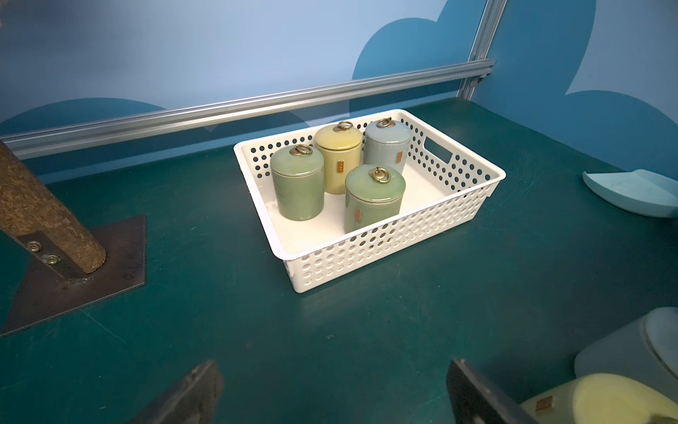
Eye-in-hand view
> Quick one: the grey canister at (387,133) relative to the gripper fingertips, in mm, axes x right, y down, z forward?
(87, -202, 300)
